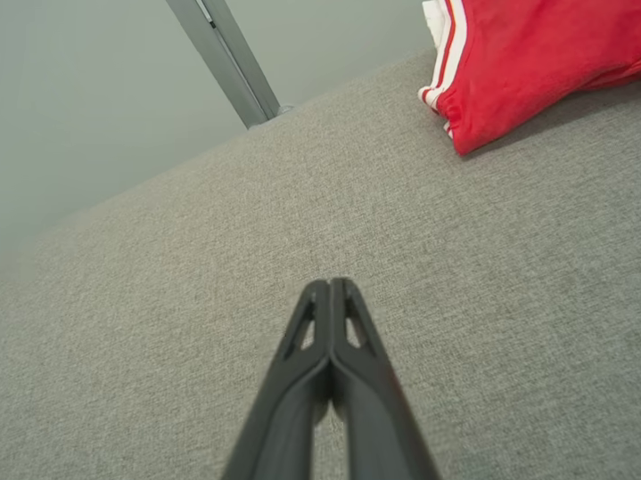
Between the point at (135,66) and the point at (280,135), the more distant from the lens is the point at (135,66).
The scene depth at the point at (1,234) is 32.8 inches.
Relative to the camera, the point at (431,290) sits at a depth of 7.8 inches.
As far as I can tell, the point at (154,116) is 28.6 inches from the camera.
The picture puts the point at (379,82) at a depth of 14.7 inches.
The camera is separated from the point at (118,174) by 30.8 inches.
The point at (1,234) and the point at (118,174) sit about 11.2 inches from each other.
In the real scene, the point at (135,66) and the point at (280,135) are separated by 16.7 inches, point to point.
